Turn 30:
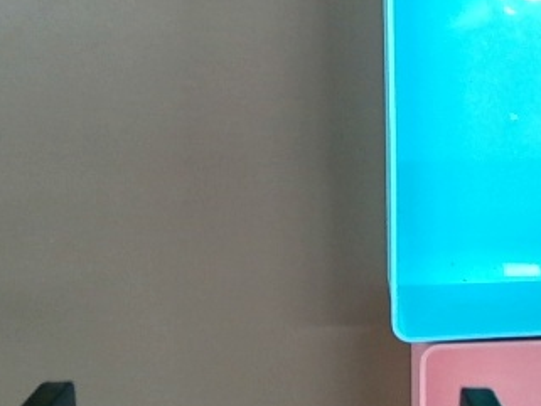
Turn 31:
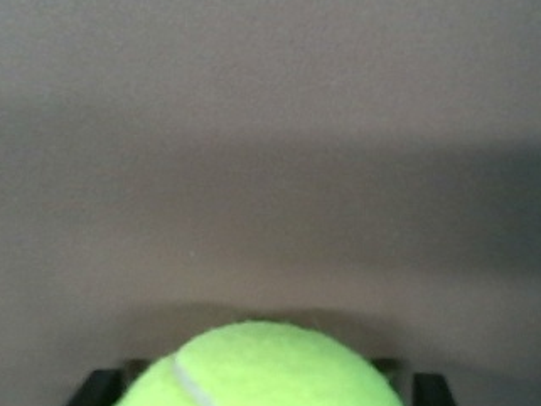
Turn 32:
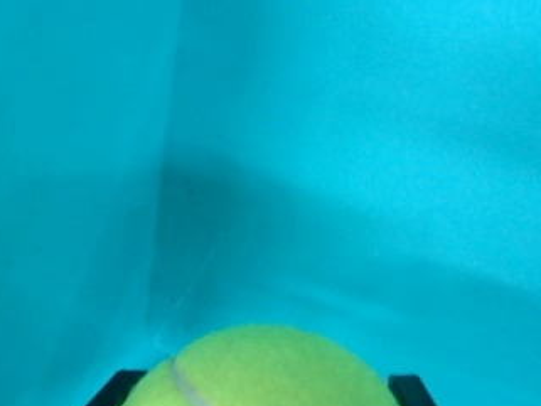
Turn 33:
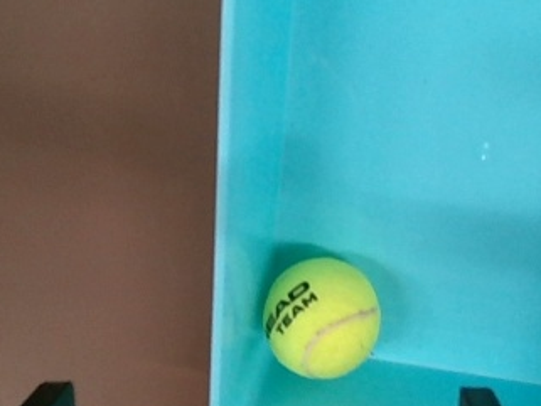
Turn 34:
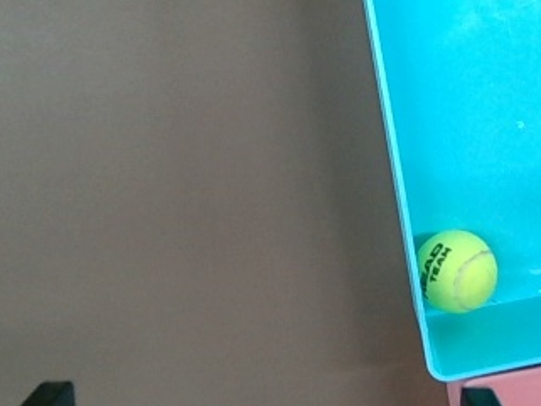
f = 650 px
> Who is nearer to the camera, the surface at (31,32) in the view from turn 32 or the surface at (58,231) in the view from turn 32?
the surface at (31,32) in the view from turn 32
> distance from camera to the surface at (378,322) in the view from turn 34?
Depth: 0.567 m.
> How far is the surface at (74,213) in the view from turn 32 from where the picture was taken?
0.169 m, roughly.
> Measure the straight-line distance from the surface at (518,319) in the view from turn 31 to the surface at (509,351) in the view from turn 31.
Roughly 0.008 m.
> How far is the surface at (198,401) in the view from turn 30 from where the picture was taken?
The surface at (198,401) in the view from turn 30 sits about 0.623 m away.
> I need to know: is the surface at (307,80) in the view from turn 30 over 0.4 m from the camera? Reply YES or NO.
YES
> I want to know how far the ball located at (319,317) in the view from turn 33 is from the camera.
I'd say 0.350 m.
